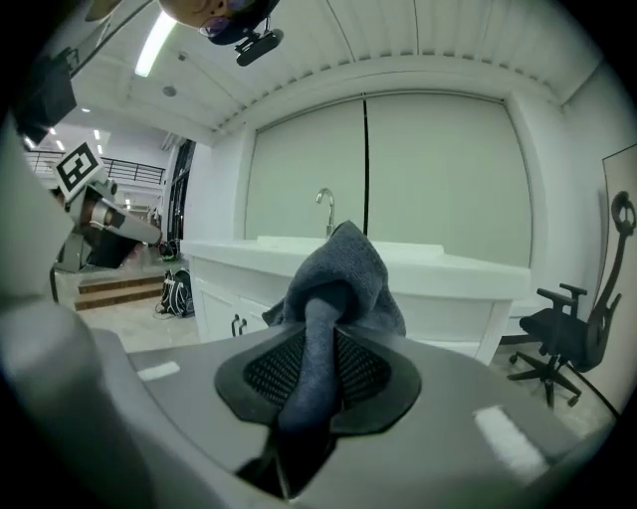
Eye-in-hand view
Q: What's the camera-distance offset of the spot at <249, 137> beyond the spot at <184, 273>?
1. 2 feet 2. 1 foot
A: 1. 2 feet
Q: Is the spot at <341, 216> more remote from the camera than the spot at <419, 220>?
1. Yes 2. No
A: 1. Yes
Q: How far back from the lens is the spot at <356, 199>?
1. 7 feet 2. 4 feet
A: 2. 4 feet
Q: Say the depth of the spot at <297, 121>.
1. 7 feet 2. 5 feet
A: 2. 5 feet
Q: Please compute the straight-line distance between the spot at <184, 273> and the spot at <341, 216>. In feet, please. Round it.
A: 6 feet
